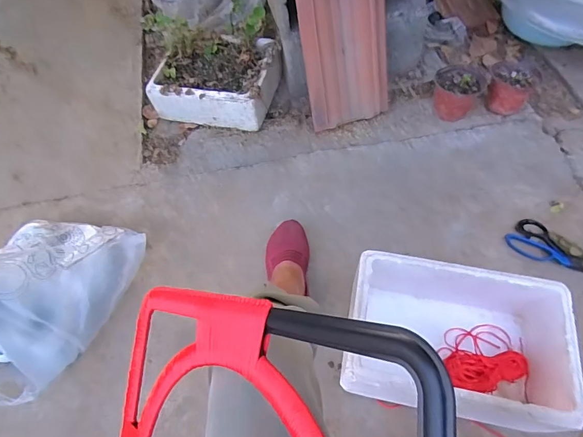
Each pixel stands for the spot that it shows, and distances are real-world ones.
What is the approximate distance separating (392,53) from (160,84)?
24.44 inches

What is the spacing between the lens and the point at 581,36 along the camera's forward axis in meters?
1.022

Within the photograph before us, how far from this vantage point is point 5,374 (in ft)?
2.567

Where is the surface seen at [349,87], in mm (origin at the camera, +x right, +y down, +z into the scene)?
(147, -332, 1017)

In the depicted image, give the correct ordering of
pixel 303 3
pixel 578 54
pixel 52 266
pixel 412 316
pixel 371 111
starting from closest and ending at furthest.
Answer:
1. pixel 52 266
2. pixel 412 316
3. pixel 303 3
4. pixel 371 111
5. pixel 578 54

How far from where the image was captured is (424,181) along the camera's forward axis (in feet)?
3.138

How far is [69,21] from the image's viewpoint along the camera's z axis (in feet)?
4.393

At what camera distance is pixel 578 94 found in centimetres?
111.9

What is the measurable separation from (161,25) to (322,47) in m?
0.436

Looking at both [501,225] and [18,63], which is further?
[18,63]

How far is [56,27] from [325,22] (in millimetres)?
966

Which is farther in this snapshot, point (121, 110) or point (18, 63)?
point (18, 63)

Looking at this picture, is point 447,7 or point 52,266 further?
point 447,7

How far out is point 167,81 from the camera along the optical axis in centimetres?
105.5

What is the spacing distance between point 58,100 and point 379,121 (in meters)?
0.902

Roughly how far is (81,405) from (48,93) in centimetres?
87.1

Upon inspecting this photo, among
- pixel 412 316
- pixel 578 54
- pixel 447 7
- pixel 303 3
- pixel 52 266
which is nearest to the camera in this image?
pixel 52 266

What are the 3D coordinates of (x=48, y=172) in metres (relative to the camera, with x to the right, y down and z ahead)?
(-0.624, -0.119, 1.023)

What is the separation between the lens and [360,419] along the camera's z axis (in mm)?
701

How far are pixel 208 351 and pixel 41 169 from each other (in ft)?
3.176

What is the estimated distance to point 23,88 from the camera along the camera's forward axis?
1177mm

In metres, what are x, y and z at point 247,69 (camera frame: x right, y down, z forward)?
(-0.114, -0.390, 1.050)

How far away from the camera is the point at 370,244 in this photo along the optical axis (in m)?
0.877
